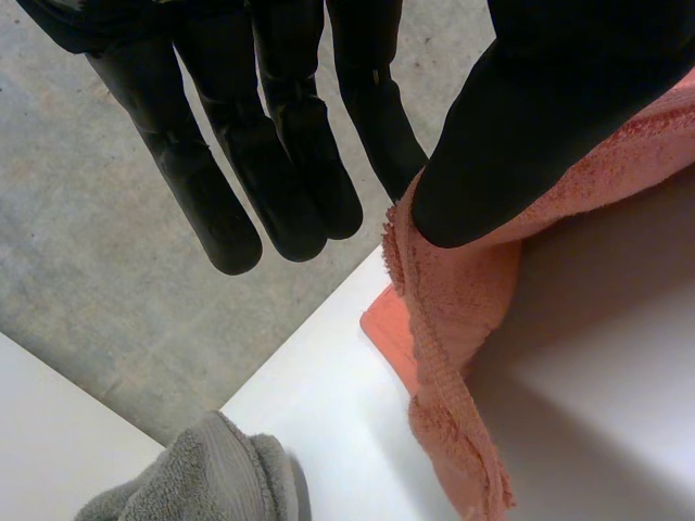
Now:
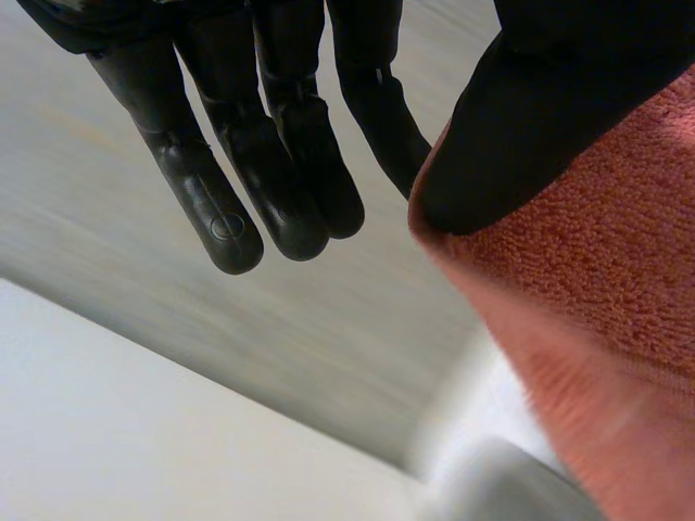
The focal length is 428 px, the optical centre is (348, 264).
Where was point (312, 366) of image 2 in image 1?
[116, 341]
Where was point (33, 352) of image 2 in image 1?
out of view
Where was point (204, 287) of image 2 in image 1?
[19, 234]
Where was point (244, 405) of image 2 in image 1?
[27, 364]
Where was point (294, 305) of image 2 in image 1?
[114, 276]
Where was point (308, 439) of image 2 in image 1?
[88, 412]
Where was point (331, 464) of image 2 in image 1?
[104, 440]
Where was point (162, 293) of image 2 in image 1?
out of view
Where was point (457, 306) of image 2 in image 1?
[274, 316]
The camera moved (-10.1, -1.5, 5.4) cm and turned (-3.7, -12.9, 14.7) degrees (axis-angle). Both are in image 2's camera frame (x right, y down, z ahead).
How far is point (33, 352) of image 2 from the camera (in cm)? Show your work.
In image 1: out of view, so can't triangulate
Depth ≈ 48.1 cm
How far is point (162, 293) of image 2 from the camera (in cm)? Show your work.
In image 1: out of view, so can't triangulate
Depth ≈ 56.3 cm
